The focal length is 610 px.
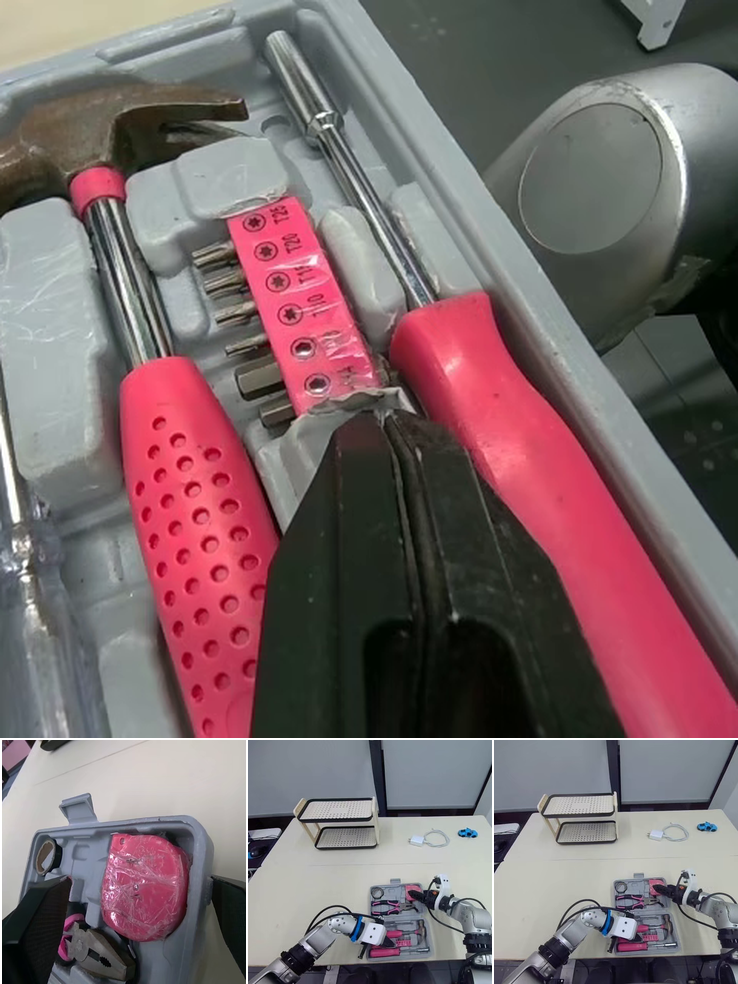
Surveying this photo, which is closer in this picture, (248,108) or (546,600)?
(546,600)

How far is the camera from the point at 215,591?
88mm

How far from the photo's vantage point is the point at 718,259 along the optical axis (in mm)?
223

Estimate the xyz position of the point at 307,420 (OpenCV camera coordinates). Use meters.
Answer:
(-0.010, 0.008, 0.099)

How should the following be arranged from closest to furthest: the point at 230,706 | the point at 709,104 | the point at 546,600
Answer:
the point at 546,600 < the point at 230,706 < the point at 709,104

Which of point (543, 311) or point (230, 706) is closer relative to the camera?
point (230, 706)

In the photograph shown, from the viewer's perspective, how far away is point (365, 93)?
13.3cm

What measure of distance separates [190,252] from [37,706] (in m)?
0.08

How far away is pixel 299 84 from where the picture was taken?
0.454 feet

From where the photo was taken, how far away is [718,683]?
3.17 inches

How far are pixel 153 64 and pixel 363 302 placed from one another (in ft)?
0.27

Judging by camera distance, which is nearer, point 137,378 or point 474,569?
point 474,569

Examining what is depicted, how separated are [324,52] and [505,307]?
7.8cm

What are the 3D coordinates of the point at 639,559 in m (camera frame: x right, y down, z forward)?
(0.038, 0.027, 0.087)

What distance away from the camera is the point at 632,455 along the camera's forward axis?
96 mm

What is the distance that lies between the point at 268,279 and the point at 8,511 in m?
0.06

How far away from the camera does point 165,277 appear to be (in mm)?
119

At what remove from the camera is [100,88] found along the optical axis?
5.29 inches

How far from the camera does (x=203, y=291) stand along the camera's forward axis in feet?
0.39

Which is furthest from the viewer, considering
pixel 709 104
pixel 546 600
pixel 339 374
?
pixel 709 104

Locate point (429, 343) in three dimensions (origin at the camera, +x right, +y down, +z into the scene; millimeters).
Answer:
(10, -4, 103)

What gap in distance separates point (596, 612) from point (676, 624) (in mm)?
11

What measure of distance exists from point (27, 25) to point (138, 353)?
0.12m
